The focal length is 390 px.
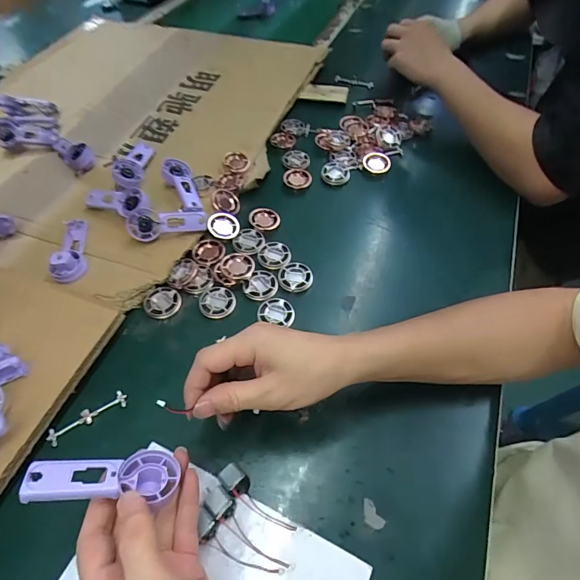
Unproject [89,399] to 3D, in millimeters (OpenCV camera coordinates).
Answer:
(-195, 106, 375)

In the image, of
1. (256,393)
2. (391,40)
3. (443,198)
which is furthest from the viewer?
(391,40)

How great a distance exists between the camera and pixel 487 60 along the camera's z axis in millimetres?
747

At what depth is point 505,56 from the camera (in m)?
0.767

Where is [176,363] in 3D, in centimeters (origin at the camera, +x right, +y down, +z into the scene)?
(-11.8, 7.6, 40.4)

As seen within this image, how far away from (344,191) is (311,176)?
0.051m

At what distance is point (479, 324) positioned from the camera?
1.119 ft

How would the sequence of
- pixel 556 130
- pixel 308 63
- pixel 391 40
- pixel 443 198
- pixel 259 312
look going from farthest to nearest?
pixel 308 63, pixel 391 40, pixel 443 198, pixel 556 130, pixel 259 312

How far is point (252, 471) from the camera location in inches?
13.38

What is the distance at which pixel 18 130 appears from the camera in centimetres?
58.8

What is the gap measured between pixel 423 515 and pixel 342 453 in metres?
0.080

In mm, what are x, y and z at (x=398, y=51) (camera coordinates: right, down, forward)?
(175, -384, 624)

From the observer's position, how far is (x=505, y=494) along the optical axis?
0.363 metres

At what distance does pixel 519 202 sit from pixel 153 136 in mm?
546

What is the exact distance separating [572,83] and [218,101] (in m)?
0.540

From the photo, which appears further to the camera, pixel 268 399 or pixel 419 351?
pixel 419 351

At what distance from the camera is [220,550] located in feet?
0.985

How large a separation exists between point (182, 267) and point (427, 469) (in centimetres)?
33.2

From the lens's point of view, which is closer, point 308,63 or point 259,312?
point 259,312

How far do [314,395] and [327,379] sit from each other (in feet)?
0.051

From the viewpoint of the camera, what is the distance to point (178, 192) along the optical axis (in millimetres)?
514

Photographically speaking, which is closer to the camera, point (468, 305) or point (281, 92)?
point (468, 305)

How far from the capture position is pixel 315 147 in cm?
59.6
